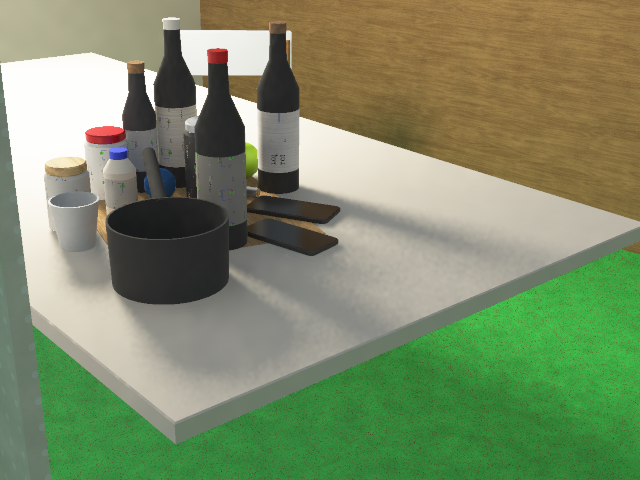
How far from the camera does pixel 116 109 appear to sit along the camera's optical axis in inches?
87.03

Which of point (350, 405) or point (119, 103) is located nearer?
point (119, 103)

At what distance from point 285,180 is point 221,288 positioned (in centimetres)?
42.0

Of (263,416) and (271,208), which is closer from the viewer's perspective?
(271,208)

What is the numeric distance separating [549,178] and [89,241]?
2644mm

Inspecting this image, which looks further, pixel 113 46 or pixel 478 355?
pixel 113 46

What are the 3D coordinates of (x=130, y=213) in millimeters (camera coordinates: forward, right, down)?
(1304, -275, -38)

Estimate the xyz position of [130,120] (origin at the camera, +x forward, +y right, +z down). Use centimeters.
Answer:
(158.4, -33.4, -21.1)

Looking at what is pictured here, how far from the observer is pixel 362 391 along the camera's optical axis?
100.25 inches

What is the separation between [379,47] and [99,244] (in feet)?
9.447

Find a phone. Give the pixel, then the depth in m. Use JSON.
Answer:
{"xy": [293, 209], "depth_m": 1.537}

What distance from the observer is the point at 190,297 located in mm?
1216

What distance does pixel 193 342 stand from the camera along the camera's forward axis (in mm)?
1117

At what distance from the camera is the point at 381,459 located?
7.384 ft

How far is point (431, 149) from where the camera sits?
4.038 metres

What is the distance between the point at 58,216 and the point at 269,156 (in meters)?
0.416

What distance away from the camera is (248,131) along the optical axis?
6.679ft

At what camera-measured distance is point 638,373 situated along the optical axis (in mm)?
2657

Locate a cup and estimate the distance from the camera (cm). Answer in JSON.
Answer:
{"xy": [75, 220], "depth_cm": 135.1}
